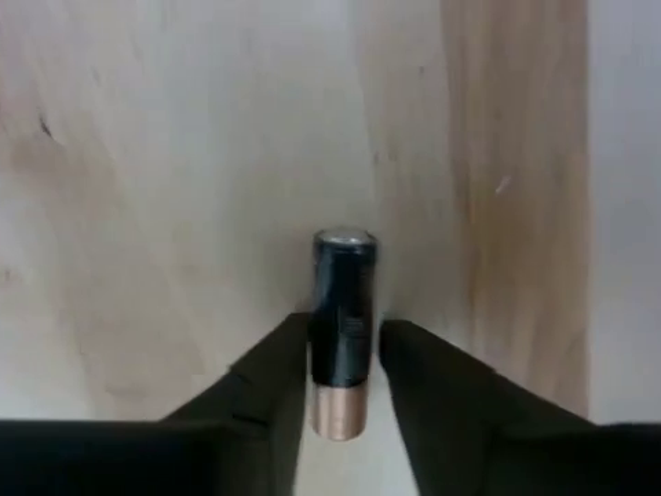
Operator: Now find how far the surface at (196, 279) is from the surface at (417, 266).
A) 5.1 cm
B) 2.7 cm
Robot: A)
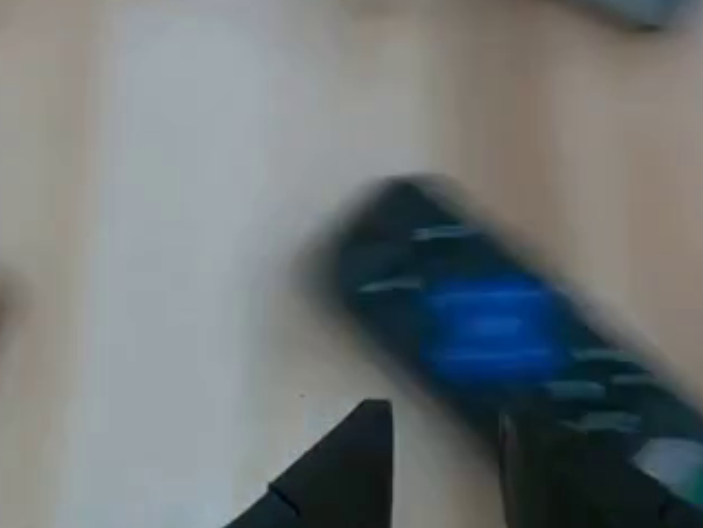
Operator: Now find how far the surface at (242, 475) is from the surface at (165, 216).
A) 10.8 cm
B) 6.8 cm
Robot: B)
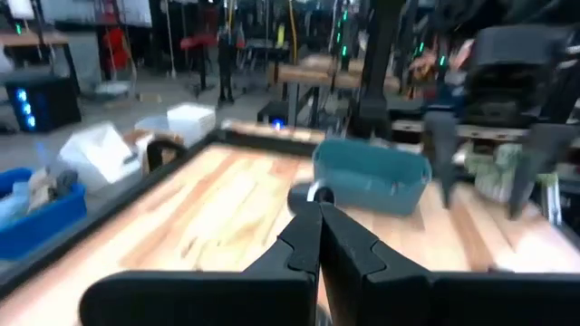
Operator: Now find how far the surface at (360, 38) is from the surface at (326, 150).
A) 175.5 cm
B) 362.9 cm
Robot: A)
